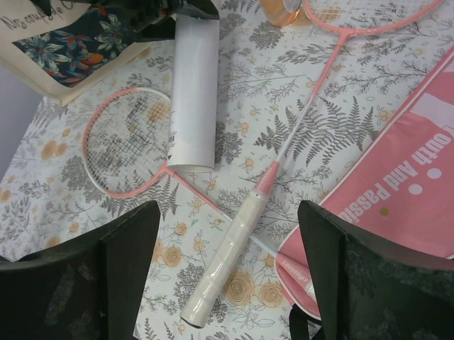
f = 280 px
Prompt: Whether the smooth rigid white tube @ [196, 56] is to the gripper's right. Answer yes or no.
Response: no

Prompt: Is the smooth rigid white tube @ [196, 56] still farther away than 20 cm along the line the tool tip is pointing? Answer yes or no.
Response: yes

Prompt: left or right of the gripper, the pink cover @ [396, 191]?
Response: right

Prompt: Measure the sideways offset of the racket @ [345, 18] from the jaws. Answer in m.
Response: 0.174 m right

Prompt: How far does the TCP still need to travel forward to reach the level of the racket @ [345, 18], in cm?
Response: 35.3 cm

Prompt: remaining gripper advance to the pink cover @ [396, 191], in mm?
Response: 89 mm

